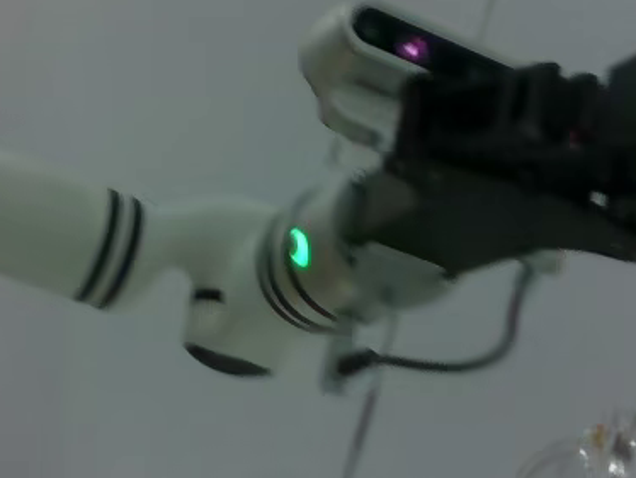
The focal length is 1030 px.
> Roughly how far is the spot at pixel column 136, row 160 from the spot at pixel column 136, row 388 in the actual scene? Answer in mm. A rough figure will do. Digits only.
170
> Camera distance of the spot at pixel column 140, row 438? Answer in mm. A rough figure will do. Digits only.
765
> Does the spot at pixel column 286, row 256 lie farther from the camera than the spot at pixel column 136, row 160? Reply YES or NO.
NO
